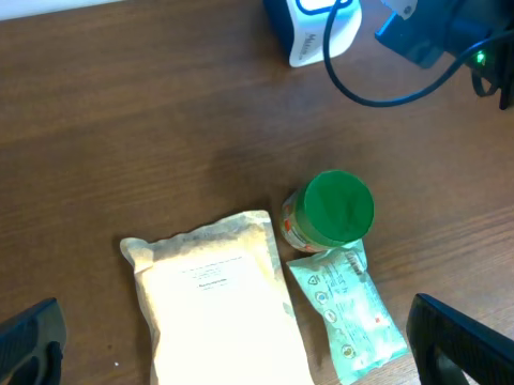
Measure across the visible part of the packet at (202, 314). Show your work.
True size ≈ 13.3 cm
Opposite edges: (150, 327), (288, 295)
Size in the image = √((288 - 150)² + (327 - 295)²) = 142 px
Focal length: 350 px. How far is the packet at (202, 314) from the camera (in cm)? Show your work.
Distance = focal length × true size / size in the image = 350 × 13.3 / 142 = 32.8 cm
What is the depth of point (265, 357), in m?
0.324
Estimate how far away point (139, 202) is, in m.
0.358
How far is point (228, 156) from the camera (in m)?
0.387
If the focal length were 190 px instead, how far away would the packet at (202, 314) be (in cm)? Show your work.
Distance = focal length × true size / size in the image = 190 × 13.3 / 142 = 17.8 cm
